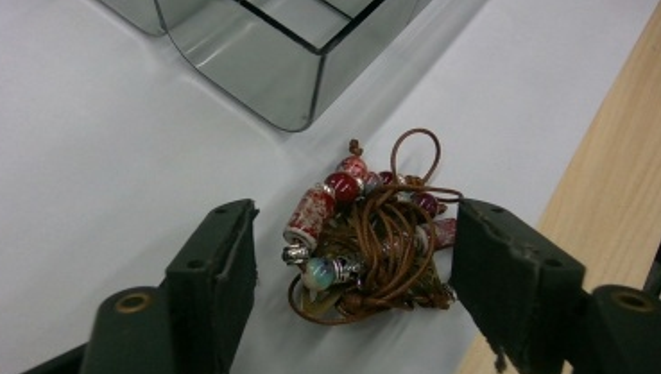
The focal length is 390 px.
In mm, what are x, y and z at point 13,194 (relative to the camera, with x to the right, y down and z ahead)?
(-93, 2, 110)

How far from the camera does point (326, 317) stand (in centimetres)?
10.4

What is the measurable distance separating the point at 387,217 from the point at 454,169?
0.04 meters

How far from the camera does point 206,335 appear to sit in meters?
0.06

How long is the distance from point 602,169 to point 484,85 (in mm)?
68

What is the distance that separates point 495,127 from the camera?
15.0 cm

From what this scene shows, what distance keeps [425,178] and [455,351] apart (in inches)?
2.17

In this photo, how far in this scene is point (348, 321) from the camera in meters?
0.10

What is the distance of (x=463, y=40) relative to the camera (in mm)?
169

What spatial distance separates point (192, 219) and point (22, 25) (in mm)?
98

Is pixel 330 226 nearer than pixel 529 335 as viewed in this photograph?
No

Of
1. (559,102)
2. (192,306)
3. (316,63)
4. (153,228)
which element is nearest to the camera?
(192,306)

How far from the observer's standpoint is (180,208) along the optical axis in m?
0.12

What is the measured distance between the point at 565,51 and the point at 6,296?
0.22 metres

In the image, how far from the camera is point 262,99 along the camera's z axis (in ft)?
0.40

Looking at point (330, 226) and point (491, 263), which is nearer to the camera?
point (491, 263)

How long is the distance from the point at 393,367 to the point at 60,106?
0.13 meters

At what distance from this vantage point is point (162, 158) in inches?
4.84

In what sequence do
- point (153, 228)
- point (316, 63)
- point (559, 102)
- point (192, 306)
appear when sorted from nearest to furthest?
1. point (192, 306)
2. point (316, 63)
3. point (153, 228)
4. point (559, 102)

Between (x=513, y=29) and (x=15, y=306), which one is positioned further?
(x=513, y=29)

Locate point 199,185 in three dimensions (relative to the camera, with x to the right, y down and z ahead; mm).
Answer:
(-41, -1, 121)

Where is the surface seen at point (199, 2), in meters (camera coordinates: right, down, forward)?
(-0.035, -0.050, 0.105)

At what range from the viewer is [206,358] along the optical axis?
6.4cm
